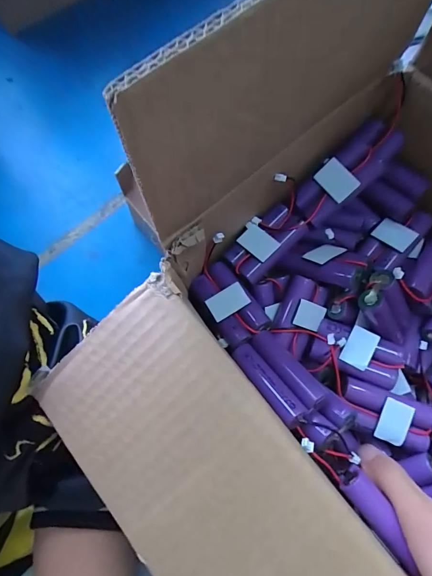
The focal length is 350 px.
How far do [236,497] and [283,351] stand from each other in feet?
0.36

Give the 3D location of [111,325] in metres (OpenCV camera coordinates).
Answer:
(-0.063, 0.022, 0.206)

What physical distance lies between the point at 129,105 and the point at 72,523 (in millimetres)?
266

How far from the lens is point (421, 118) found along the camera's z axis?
247 millimetres

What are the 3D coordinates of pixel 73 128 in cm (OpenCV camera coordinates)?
(-57.5, -64.2, 139.2)

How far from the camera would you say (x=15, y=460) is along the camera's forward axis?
0.695 feet

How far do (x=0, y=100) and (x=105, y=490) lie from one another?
1.59 m

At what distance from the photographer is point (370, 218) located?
0.29 metres

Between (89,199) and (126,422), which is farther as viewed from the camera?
(89,199)

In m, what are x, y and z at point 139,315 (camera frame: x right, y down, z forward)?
(-0.044, 0.016, 0.201)

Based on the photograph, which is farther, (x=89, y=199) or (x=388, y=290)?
(x=89, y=199)

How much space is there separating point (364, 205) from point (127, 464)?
10.26 inches

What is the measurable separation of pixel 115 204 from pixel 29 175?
43.8 centimetres

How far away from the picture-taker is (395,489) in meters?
0.21

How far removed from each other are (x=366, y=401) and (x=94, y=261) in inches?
42.22

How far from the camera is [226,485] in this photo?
0.18 m

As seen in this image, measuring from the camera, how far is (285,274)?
284mm

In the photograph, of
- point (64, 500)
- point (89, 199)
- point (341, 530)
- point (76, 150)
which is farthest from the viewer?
point (76, 150)

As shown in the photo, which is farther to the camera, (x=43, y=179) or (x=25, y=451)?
(x=43, y=179)

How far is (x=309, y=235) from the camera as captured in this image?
290mm

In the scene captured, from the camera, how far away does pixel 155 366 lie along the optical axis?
0.19m

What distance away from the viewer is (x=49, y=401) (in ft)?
0.69

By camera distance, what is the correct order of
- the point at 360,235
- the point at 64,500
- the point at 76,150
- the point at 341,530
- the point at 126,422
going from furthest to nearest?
the point at 76,150 → the point at 360,235 → the point at 64,500 → the point at 126,422 → the point at 341,530
